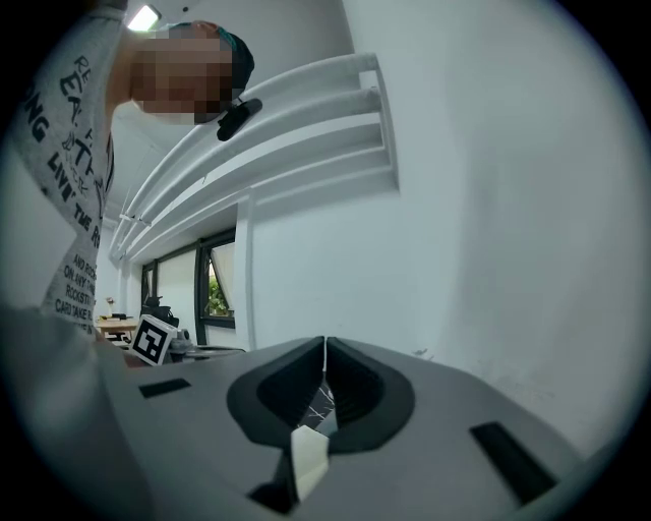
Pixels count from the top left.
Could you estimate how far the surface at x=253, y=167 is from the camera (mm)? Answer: 944 mm
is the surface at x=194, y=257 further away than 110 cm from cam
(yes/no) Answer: yes
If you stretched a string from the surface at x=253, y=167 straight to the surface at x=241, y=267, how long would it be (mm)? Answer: 717 mm
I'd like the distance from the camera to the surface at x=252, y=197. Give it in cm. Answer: 98.4 cm
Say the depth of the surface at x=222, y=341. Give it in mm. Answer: 1200 mm
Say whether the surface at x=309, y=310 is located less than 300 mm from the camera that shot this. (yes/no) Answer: no
